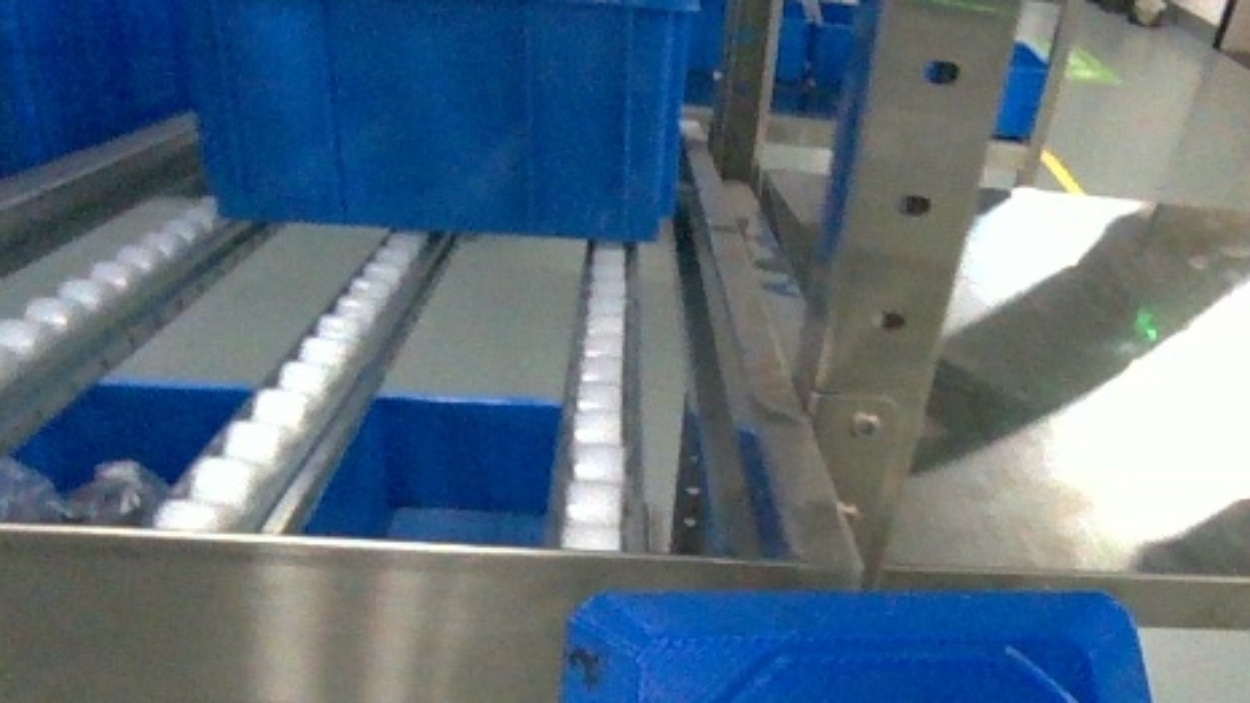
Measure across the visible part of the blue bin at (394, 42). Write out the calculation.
Real size ≈ 31.4 cm
Edges: (191, 42), (685, 42)
Size in the image = 685 - 191 = 494 px
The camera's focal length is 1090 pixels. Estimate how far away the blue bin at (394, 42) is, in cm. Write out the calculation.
Depth = focal length · real size / size in the image = 1090 · 31.4 / 494 = 69.3 cm
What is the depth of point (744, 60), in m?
0.99
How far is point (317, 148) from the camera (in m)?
0.73
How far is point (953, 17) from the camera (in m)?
0.37
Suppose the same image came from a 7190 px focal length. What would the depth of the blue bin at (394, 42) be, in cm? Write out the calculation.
Depth = focal length · real size / size in the image = 7190 · 31.4 / 494 = 457.0 cm
